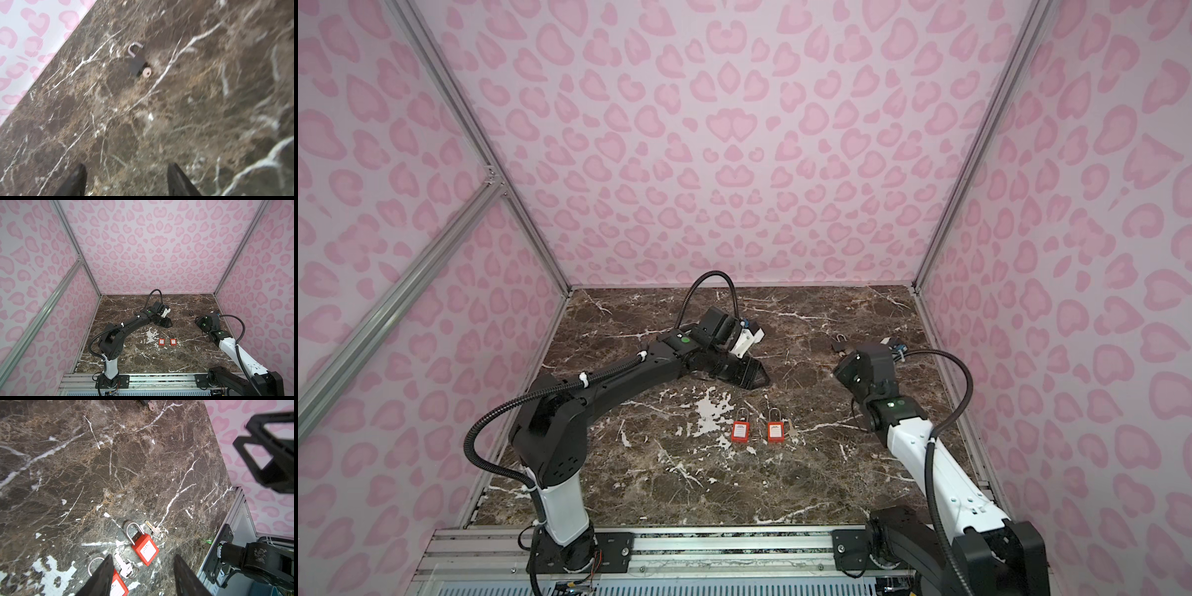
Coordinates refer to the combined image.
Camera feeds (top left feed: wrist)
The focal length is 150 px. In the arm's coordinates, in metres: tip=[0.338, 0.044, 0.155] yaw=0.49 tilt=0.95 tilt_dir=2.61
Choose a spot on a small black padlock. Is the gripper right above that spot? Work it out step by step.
Small black padlock: at (137, 64)
Spot straight below the gripper: (185, 151)
Offset right in the picture ≈ -0.066 m
Offset up in the picture ≈ 0.140 m
Picture right, in the arm's axes = (cos(yaw), sin(yaw)) = (cos(0.49), sin(0.49)) = (0.882, 0.471)
Picture up, in the arm's axes = (-sin(yaw), cos(yaw)) = (-0.471, 0.882)
Move = offset right × picture right + offset up × picture up = -0.066 × (0.882, 0.471) + 0.140 × (-0.471, 0.882) = (-0.124, 0.092) m
New position = tip + move = (0.338, 0.044) + (-0.124, 0.092) = (0.214, 0.136) m
Length of the move = √((-0.124)² + 0.092²) = 0.154 m
Lined up (within 0.02 m)? 0.154 ≥ 0.02, so no
